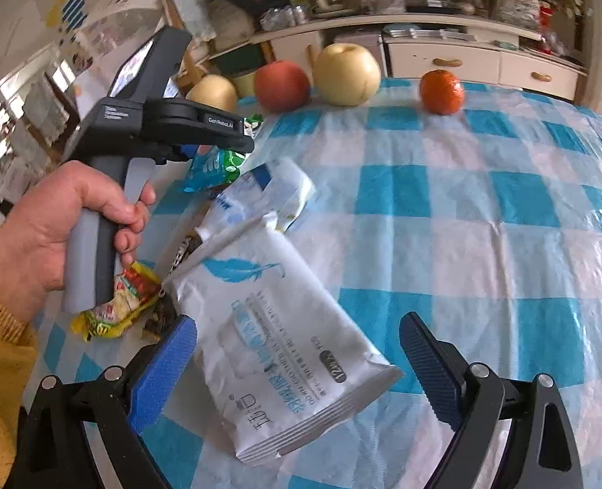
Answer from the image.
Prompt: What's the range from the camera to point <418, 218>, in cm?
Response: Around 17 cm

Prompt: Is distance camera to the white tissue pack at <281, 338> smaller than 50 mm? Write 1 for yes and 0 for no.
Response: 0

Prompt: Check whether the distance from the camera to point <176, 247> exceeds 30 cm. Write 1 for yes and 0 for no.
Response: 0

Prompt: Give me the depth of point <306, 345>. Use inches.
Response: Around 5 in

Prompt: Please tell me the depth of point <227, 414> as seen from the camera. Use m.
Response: Around 0.11 m

